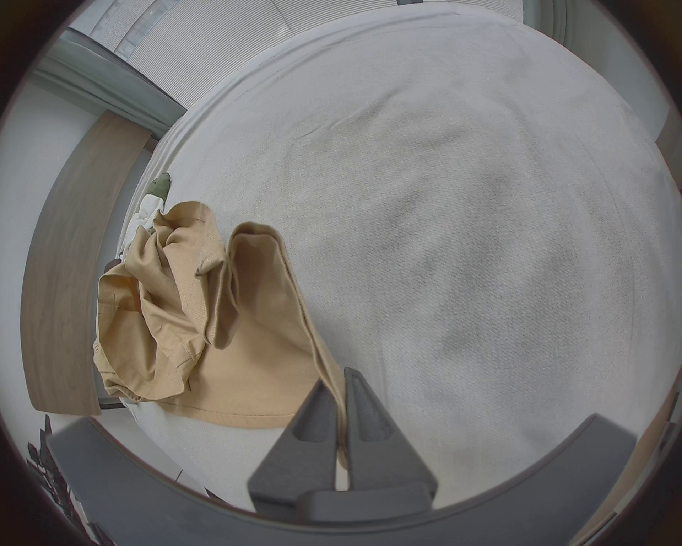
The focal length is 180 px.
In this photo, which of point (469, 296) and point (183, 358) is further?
point (183, 358)

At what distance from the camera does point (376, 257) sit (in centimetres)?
11.1

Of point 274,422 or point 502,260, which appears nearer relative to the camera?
point 502,260

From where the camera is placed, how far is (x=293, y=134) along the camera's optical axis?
16.5cm

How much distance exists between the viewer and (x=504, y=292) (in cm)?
7.9

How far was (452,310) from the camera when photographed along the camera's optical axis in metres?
0.089

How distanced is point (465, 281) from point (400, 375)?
6.3 cm

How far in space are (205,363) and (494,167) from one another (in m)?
0.293

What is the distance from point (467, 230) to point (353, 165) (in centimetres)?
9.4

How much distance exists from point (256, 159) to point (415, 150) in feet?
0.551

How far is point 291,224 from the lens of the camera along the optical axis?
140mm

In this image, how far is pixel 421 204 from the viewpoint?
0.346ft

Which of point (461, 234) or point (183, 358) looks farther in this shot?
point (183, 358)

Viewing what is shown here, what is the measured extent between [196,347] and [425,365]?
198mm

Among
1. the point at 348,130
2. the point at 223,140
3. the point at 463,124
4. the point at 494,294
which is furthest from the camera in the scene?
the point at 223,140

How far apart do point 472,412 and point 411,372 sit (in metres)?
0.044

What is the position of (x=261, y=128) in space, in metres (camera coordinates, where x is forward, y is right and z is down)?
(0.195, -0.105, -0.195)

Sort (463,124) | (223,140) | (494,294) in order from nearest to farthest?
(494,294)
(463,124)
(223,140)

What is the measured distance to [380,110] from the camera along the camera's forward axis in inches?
5.16

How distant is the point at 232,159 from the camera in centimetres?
20.3

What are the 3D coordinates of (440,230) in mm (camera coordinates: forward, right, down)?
(98, 59, -25)

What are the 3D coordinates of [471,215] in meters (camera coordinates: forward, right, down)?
(0.092, 0.078, -0.034)

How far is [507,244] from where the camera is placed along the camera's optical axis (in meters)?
0.081
